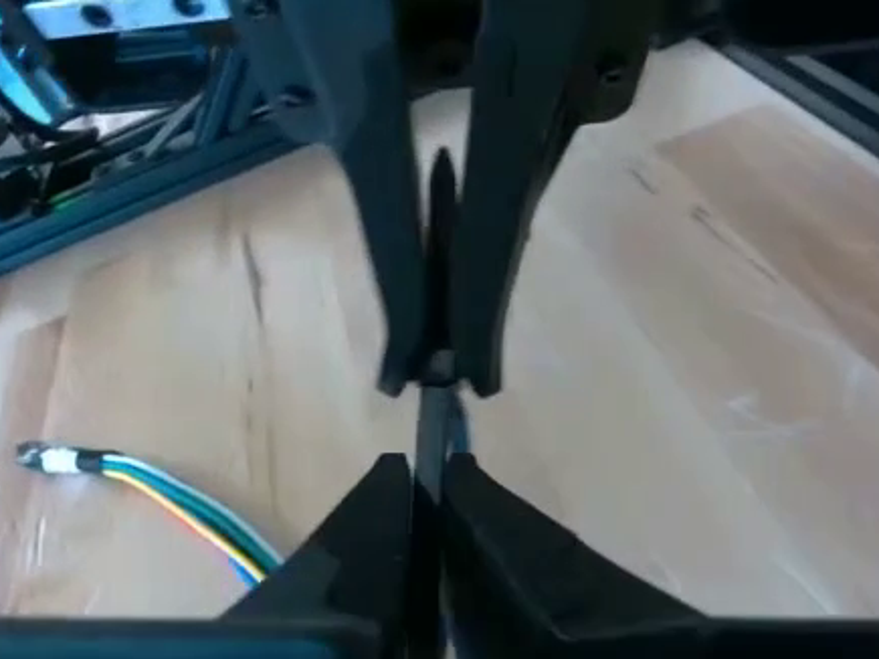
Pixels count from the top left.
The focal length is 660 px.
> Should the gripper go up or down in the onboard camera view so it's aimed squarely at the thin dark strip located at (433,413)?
Up.
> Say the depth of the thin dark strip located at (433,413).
10 cm.
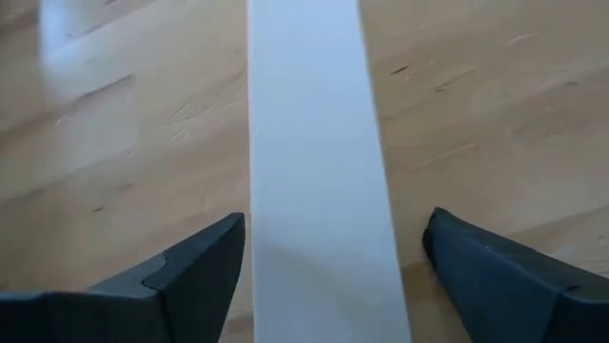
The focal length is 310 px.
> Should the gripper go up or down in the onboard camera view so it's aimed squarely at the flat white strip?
Up.
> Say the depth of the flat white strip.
11 cm.
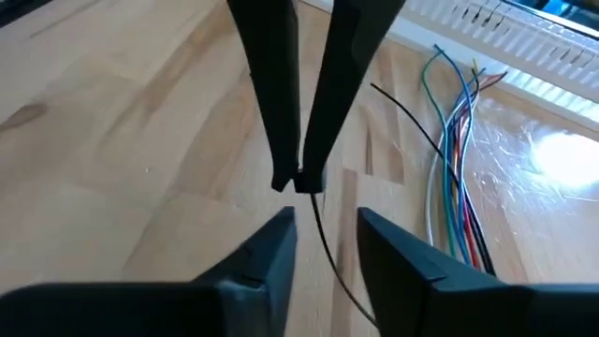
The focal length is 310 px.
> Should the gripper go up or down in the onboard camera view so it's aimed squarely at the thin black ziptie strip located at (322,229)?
Down.
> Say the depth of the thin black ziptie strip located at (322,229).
16 cm.
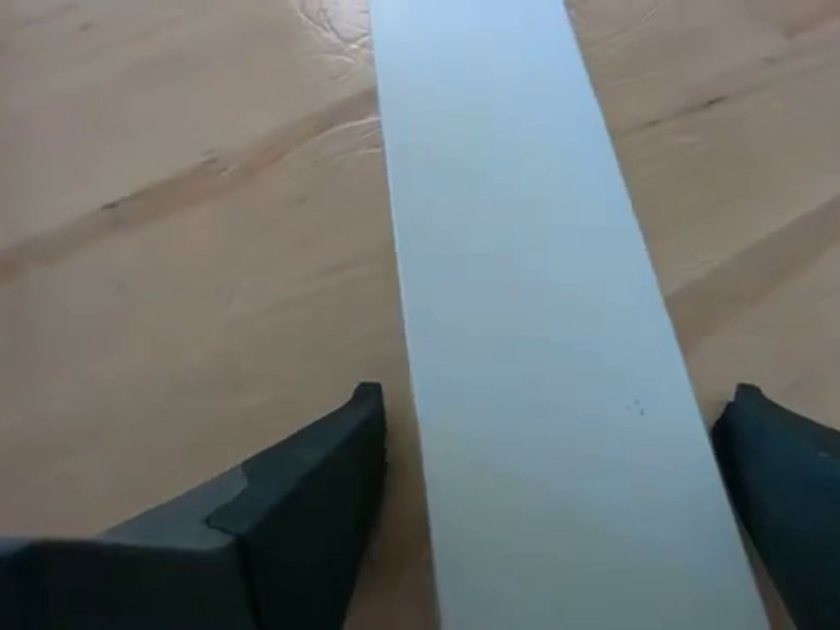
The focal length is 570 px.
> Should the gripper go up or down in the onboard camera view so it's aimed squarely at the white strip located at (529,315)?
Up.
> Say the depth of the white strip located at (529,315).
11 cm.
